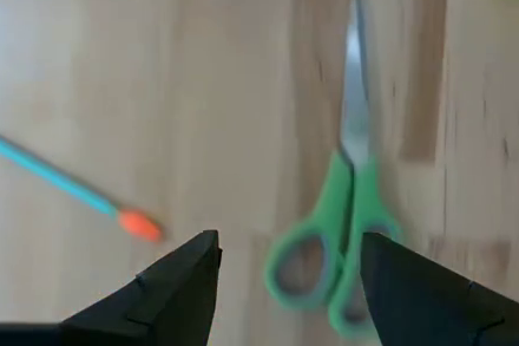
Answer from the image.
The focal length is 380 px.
1. lateral offset of the green-handled scissors from the gripper fingers?
Right by 37 mm.
2. Forward gap along the approach axis between gripper tips and the green-handled scissors?
95 mm.
